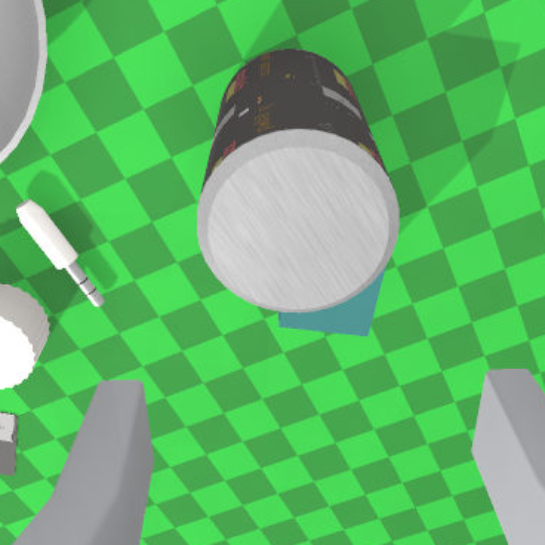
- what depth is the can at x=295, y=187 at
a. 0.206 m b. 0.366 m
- a
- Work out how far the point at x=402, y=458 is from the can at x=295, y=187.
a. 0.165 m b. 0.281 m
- b
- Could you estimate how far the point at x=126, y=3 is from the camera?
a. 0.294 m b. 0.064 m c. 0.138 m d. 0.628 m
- a
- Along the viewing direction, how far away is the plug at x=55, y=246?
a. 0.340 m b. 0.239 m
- a
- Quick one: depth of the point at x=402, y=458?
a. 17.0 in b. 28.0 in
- a
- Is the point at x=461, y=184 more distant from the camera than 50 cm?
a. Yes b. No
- b
